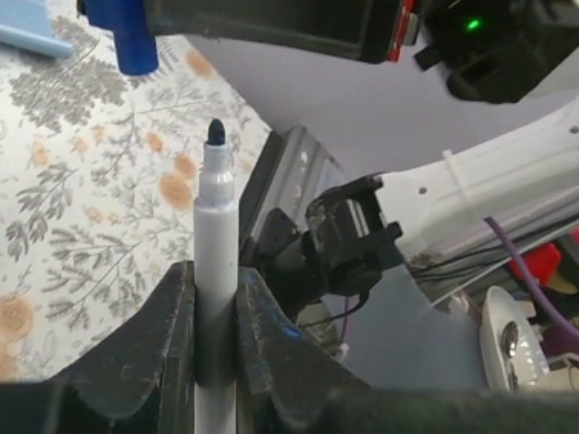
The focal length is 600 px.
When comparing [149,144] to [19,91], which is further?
[149,144]

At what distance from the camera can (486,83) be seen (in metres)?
0.300

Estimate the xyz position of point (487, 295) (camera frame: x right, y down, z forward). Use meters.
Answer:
(0.300, 0.119, 0.956)

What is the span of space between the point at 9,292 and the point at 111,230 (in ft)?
0.363

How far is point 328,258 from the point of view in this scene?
0.526m

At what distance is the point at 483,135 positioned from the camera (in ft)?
2.613

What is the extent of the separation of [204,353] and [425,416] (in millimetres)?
98

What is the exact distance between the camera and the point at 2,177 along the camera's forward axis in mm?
420

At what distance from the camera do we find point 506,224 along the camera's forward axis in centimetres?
79.7

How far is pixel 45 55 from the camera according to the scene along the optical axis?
51.4 cm

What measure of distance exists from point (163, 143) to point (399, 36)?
1.430ft

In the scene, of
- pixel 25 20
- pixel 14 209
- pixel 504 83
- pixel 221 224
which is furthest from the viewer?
pixel 25 20

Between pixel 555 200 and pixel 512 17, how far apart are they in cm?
55.6

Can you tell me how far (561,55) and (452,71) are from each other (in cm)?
6.5

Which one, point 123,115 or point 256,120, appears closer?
point 123,115

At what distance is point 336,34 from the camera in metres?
0.173

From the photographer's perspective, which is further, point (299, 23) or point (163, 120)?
point (163, 120)

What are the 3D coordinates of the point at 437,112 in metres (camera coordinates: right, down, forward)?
(0.187, -0.133, 0.789)

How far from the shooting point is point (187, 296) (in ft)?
0.384

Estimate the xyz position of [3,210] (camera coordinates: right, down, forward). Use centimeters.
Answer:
(-20.3, -0.4, 40.7)

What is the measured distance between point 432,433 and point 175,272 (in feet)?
0.347

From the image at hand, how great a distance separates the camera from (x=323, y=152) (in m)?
0.845

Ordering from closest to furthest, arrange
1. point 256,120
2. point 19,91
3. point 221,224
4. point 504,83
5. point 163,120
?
point 221,224 → point 504,83 → point 19,91 → point 163,120 → point 256,120
